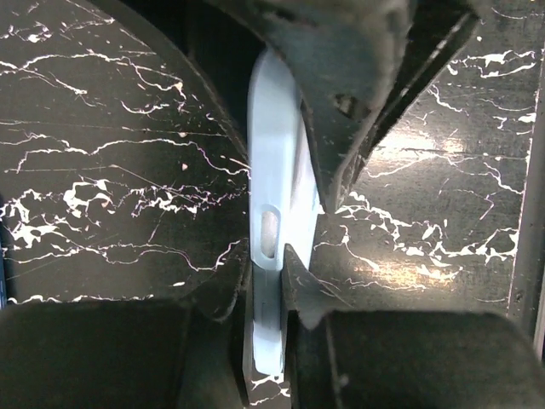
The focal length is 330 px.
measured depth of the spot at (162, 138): 0.279 meters
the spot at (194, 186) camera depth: 0.282 meters
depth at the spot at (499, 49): 0.267 meters
